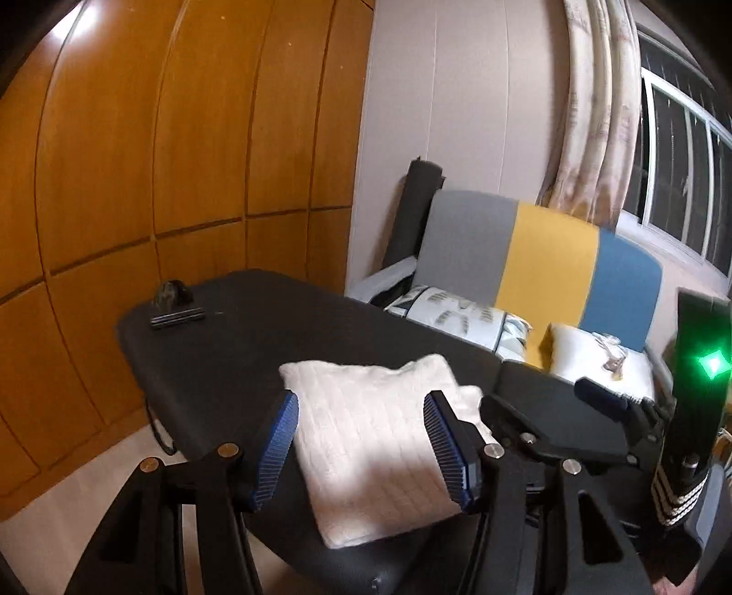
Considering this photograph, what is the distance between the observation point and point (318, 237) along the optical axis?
54.75 inches

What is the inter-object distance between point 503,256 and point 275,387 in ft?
3.243

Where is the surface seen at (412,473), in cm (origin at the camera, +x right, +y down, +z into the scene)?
(5.6, 16.4, 26.7)

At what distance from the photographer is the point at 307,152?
1.102 m

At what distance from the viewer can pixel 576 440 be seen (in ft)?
1.186

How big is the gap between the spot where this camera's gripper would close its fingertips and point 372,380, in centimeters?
25.6

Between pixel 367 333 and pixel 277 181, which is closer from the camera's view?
pixel 367 333

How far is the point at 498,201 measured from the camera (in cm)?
102.3

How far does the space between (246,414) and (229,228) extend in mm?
776

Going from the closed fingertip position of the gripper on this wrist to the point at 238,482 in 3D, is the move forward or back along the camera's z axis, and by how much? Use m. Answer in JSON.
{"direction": "back", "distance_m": 0.066}

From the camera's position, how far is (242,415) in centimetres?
38.7

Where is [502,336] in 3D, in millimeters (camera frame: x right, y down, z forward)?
(469, 57, 849)

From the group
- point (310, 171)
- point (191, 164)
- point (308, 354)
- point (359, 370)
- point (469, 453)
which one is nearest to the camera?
point (469, 453)

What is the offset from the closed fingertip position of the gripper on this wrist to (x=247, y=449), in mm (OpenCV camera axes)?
(-35, 6, -54)

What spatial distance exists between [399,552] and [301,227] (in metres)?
1.277

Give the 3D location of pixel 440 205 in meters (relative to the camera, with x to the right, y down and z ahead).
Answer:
(0.354, -0.503, 1.141)

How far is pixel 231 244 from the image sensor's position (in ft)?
3.112

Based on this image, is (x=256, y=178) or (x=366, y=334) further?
(x=256, y=178)

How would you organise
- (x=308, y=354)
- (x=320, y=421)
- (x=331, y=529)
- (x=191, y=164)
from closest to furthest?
(x=331, y=529)
(x=320, y=421)
(x=308, y=354)
(x=191, y=164)

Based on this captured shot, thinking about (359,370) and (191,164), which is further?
(191,164)

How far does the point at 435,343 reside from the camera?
0.622 metres

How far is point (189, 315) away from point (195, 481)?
0.648 metres

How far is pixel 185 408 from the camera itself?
1.214ft

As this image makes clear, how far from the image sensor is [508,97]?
90.9cm

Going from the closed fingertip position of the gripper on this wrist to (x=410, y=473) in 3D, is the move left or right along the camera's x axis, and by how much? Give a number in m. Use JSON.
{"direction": "right", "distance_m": 0.053}

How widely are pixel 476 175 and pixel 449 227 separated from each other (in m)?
0.365

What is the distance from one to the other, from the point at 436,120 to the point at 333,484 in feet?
5.044
